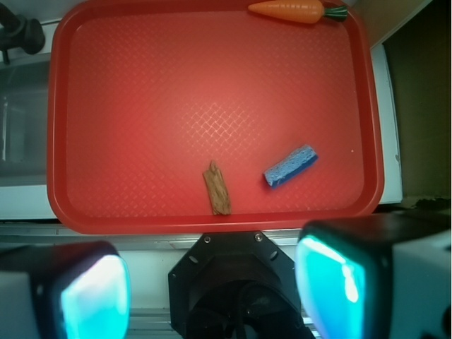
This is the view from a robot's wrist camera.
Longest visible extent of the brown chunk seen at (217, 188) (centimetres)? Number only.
6.4
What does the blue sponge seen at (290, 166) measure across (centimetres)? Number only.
2.4
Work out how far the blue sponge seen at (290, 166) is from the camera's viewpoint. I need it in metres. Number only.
0.273
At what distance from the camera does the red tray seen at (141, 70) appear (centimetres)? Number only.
29.3
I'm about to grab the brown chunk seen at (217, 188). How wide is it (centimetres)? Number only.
2.4
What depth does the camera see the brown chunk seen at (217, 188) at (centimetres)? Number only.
28.0
